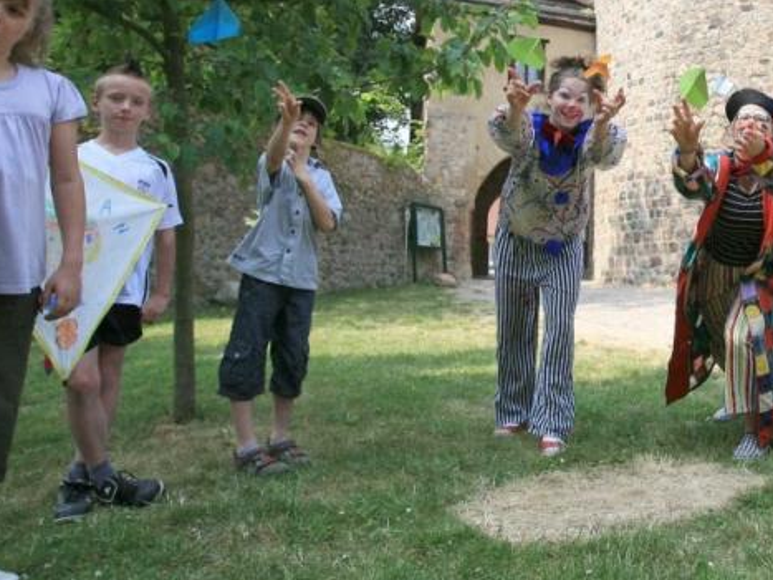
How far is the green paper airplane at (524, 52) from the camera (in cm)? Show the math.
Edge pixels: (508, 52), (545, 52)
True span ≈ 18.9 cm
Span in the image = 545 - 508 = 37 px
Focal length ≈ 900 px
Distance from the camera = focal length × true span / span in the image = 900 × 18.9 / 37 = 459.7 cm
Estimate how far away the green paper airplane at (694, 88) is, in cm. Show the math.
Edge pixels: (691, 66), (697, 110)
True span ≈ 20.5 cm
Span in the image = √((697 - 691)² + (110 - 66)²) = 44 px
Distance from the camera = focal length × true span / span in the image = 900 × 20.5 / 44 = 419.3 cm
